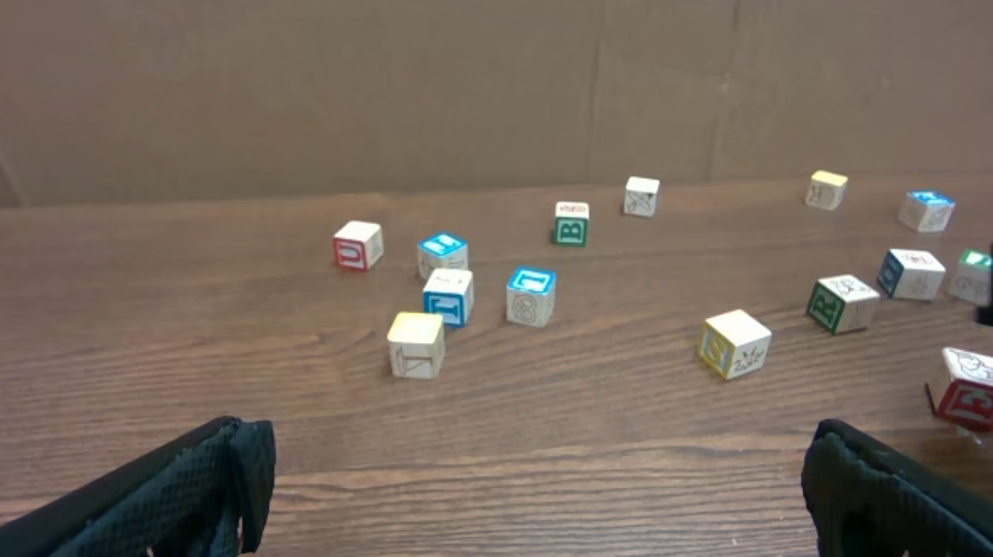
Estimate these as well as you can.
forward distance from the fingertips along the gripper's pointing direction to the whitish printed cube at <734, 345>:
0.21 metres.
gripper tip distance to the tree-printed cube at <842, 307>:
0.37 metres.
side offset from the gripper to the whitish printed cube at <734, 345>:
Right 0.14 metres.
